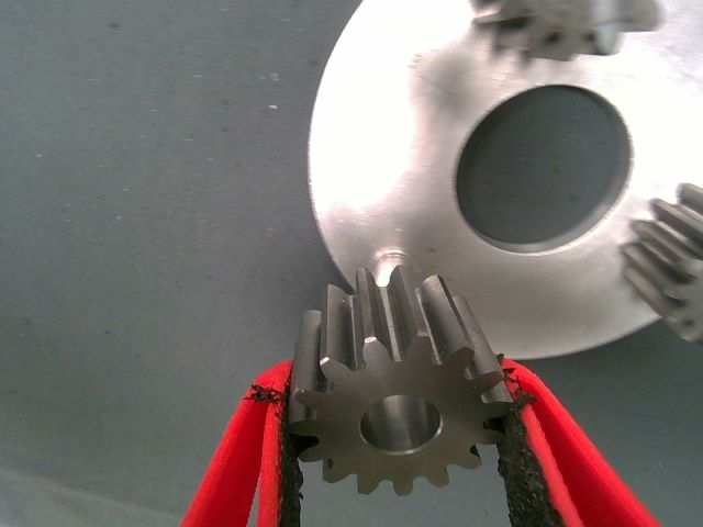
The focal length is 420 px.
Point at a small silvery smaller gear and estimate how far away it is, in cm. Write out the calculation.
Pixel: (557, 30)
Edge pixels: (498, 30), (650, 30)
Size in the image = 650 - 498 = 152 px
True size ≈ 3.2 cm
Depth = focal length * true size / size in the image = 420 * 3.2 / 152 = 8.8 cm
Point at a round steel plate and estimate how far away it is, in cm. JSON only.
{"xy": [413, 77], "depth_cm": 11.3}
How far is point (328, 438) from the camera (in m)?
0.079
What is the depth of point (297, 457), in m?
0.079
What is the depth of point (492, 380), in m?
0.075
